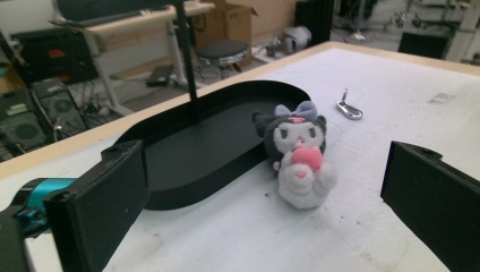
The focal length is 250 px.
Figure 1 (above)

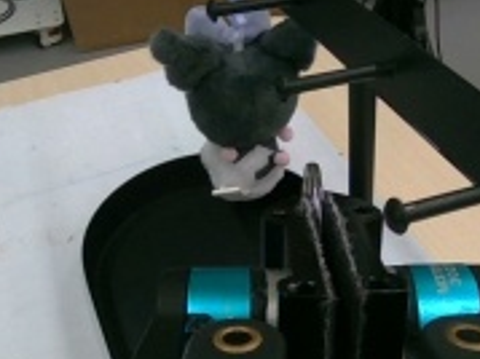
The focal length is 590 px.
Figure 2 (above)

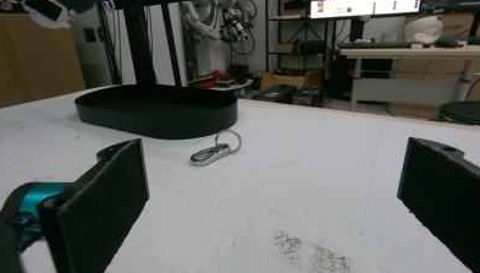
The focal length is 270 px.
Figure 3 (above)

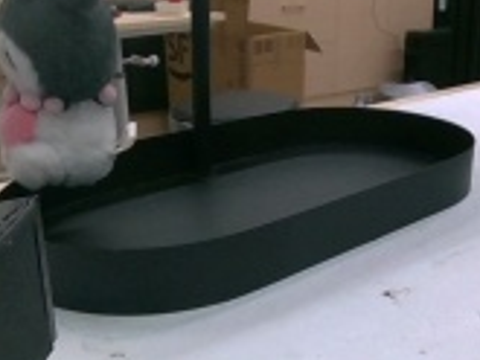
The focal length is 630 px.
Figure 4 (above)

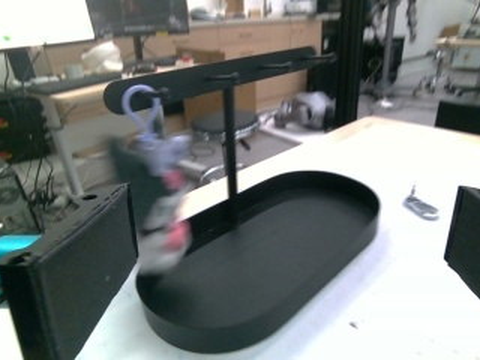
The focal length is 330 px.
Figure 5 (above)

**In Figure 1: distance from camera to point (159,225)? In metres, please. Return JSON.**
{"estimate_m": 0.24}

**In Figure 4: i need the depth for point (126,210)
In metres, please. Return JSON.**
{"estimate_m": 0.37}

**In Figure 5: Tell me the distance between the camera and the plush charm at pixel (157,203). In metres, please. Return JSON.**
{"estimate_m": 0.27}

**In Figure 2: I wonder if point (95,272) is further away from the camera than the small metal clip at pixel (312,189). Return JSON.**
{"estimate": true}

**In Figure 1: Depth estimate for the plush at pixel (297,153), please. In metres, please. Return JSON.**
{"estimate_m": 0.23}

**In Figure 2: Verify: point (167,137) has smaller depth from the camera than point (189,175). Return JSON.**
{"estimate": false}

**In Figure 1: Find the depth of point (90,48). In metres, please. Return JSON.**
{"estimate_m": 1.50}

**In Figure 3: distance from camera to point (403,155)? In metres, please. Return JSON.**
{"estimate_m": 0.28}

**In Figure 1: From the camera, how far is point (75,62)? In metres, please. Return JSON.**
{"estimate_m": 2.31}

